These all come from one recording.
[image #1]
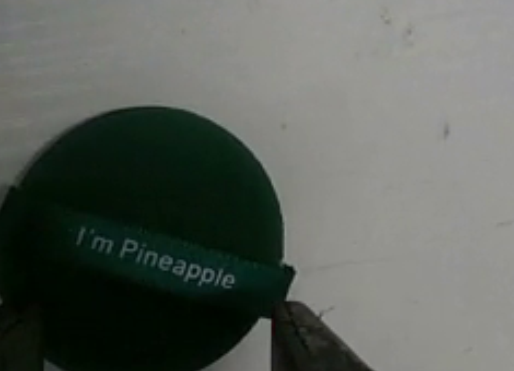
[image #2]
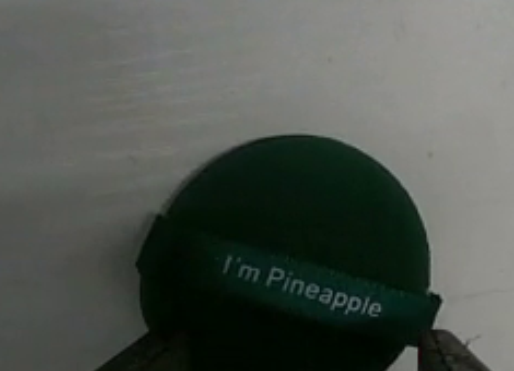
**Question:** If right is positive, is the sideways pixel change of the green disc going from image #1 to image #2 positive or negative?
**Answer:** positive

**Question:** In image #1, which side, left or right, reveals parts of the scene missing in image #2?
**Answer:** right

